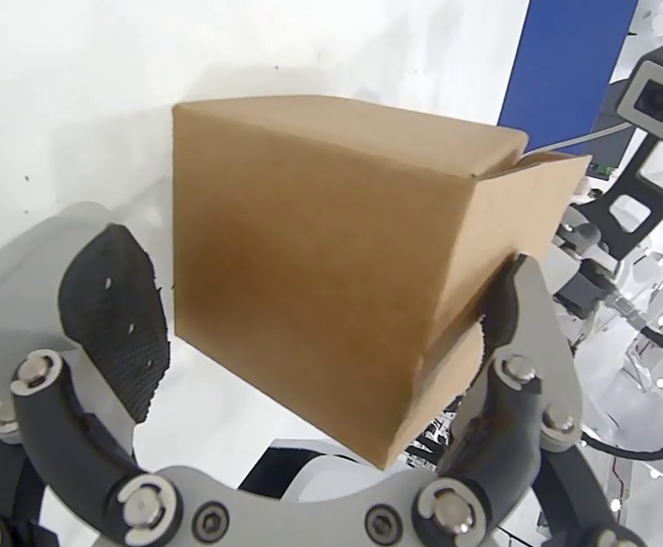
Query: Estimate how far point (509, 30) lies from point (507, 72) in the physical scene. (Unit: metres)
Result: Around 0.071 metres, point to point.
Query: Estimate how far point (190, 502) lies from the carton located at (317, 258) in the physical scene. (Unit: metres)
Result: Around 0.055 metres, point to point.
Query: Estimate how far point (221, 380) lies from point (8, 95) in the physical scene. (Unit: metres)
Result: Around 0.138 metres, point to point.
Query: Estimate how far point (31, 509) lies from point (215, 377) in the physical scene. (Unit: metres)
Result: Around 0.100 metres, point to point.
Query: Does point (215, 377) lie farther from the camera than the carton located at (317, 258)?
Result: yep
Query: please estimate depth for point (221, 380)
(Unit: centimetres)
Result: It's roughly 18.0 centimetres from the lens.
